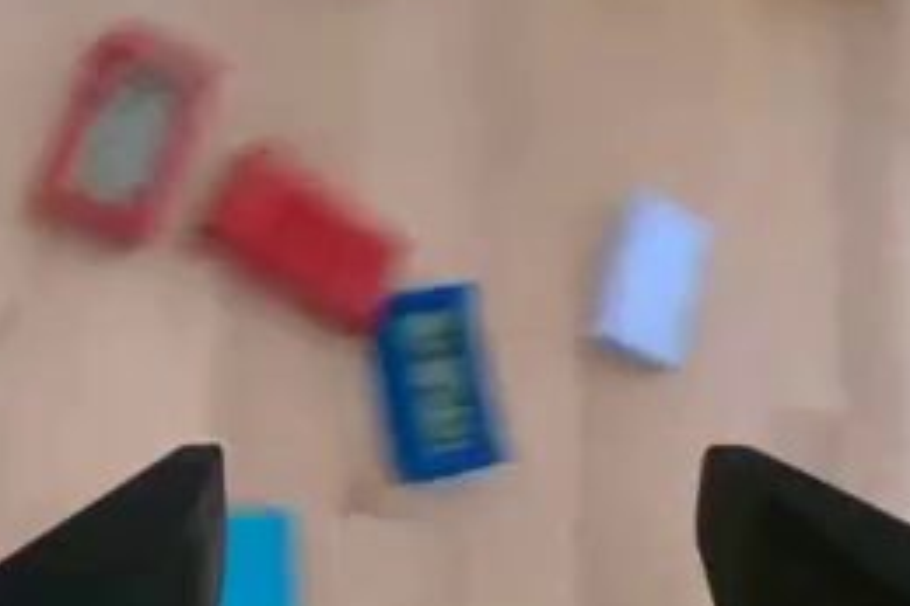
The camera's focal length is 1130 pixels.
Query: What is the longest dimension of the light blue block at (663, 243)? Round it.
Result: Around 0.06 m.
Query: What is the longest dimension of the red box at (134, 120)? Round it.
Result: Around 0.07 m.
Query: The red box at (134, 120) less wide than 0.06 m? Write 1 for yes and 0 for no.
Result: 1
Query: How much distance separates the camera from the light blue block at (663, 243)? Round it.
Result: Around 0.43 m.
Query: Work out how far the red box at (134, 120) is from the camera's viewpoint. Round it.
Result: Around 0.34 m.
